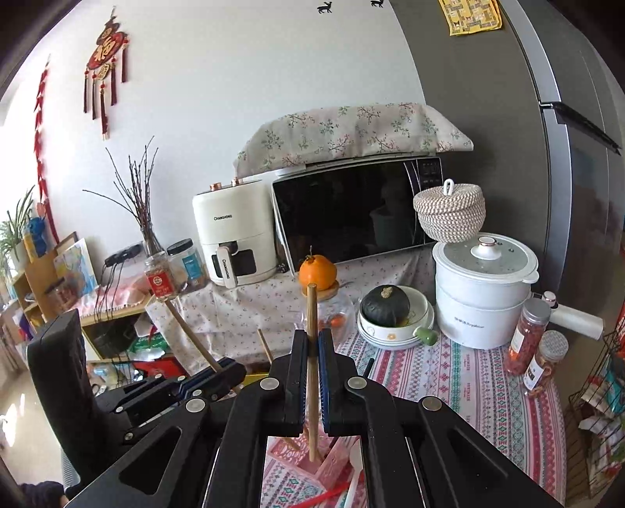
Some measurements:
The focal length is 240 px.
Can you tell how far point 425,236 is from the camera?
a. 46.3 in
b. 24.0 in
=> b
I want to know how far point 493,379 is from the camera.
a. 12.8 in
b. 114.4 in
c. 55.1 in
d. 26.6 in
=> a
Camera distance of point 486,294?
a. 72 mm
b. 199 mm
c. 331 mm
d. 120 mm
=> c
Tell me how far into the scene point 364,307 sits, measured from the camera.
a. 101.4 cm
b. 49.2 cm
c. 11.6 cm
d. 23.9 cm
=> b
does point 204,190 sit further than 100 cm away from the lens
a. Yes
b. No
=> b
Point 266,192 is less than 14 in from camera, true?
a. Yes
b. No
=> b
